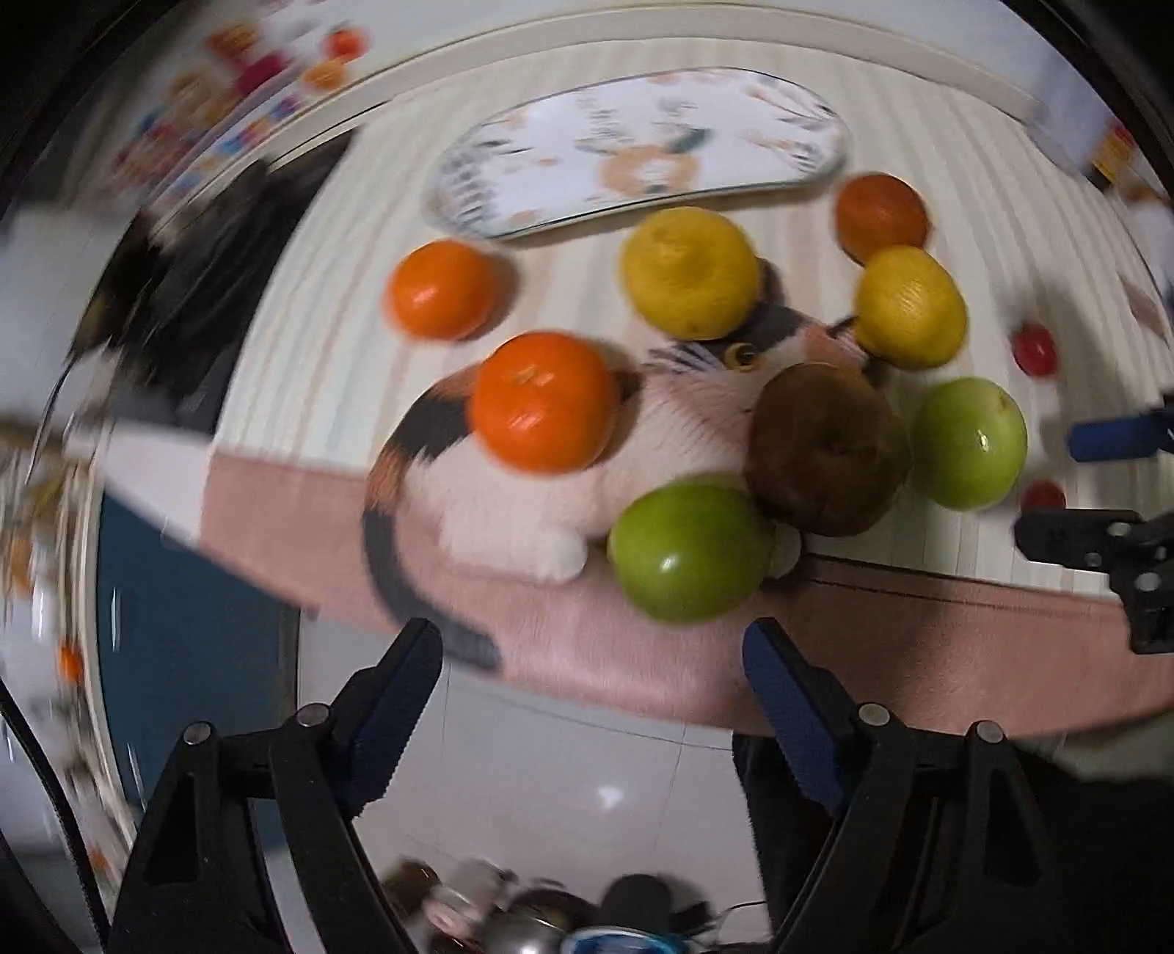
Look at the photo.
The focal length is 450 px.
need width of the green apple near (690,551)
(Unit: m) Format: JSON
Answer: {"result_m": 0.054}
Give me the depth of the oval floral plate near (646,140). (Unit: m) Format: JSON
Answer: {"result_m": 0.223}
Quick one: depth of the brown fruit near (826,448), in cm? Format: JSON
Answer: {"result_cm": 12.3}
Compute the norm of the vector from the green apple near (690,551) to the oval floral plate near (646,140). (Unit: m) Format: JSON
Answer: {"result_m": 0.264}
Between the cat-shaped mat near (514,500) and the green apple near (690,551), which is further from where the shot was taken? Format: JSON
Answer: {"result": "cat-shaped mat"}
